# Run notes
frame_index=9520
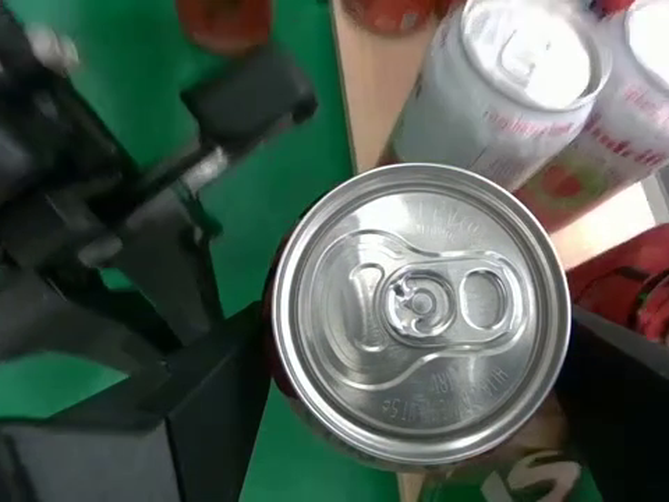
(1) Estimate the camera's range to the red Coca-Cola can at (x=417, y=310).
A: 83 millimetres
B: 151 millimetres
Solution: A
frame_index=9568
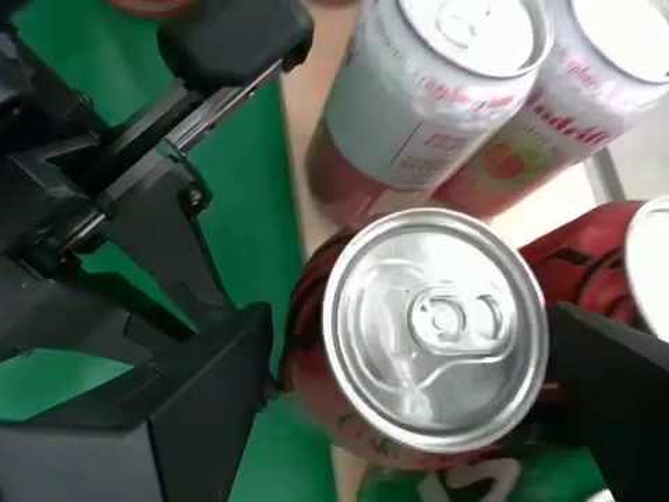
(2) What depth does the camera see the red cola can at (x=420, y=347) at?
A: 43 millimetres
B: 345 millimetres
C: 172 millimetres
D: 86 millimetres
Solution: D
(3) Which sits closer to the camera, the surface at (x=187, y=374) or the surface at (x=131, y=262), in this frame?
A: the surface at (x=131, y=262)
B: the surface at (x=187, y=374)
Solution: B
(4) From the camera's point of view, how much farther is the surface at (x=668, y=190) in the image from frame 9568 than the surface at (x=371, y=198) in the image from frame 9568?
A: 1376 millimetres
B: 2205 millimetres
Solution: A
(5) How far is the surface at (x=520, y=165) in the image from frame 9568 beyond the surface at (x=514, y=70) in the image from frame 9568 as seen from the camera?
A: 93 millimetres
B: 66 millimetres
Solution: B
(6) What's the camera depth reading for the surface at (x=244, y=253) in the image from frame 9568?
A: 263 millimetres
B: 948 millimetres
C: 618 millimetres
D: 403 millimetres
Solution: A
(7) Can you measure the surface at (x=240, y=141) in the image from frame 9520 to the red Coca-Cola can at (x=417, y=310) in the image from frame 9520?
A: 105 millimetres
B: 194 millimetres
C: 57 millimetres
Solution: A
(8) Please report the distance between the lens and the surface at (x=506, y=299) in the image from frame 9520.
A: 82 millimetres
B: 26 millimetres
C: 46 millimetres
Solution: A
